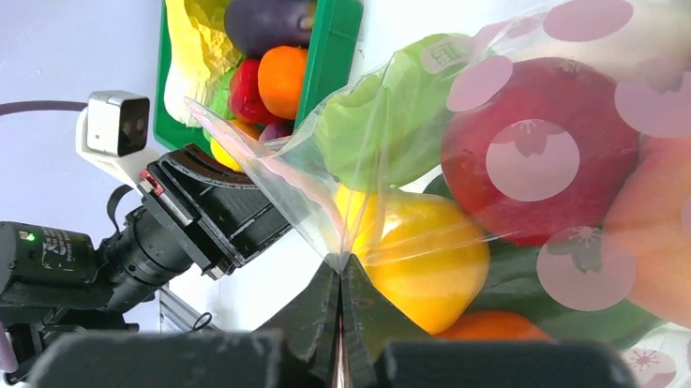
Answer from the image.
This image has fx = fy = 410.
Operator: Which has the lower depth value, the yellow fruit at (425,264) or the orange at (281,67)?
Robot: the yellow fruit
Operator: How long is the orange at (281,67) at its longest point in cm? No need to be exact.
Robot: approx. 7 cm
Operator: Depth of the bag from the viewer in cm? No need to be exact.
Robot: approx. 18 cm
